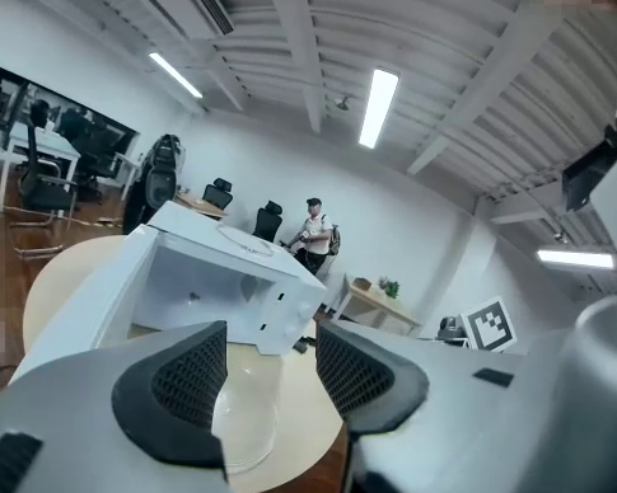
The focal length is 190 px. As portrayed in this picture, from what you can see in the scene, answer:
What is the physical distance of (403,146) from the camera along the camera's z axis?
2708mm

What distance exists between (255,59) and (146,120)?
8.487ft

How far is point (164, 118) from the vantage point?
2826mm

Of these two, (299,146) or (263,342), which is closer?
(263,342)

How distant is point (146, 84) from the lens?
6.729ft

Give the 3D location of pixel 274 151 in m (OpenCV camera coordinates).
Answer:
(-0.556, -1.637, 3.030)

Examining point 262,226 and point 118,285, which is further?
point 262,226

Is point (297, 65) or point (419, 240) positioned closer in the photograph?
point (297, 65)

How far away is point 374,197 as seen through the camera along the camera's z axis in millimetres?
2934

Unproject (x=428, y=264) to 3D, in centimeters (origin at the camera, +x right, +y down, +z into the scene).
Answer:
(192.2, 31.5, 294.3)

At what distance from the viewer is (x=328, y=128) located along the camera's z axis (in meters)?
2.90

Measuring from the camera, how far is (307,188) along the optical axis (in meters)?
3.02

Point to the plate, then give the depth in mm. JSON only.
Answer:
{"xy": [247, 407], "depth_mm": 328}

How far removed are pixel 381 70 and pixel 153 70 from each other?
11.409 feet

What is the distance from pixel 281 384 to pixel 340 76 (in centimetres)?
281.5

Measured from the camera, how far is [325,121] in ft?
9.48

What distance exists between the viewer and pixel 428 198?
2.85 meters

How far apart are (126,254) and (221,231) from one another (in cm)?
30.0
